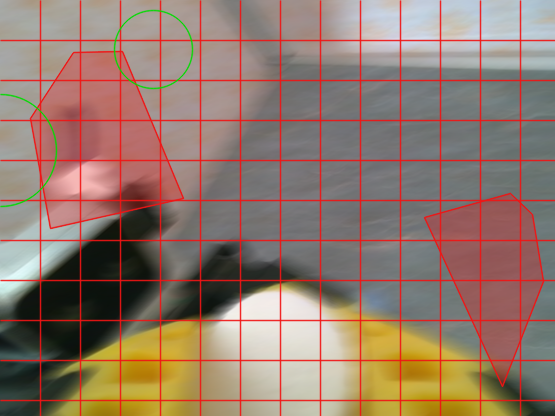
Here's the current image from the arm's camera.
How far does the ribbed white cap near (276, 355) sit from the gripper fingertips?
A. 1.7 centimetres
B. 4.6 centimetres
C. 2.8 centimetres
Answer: A. 1.7 centimetres
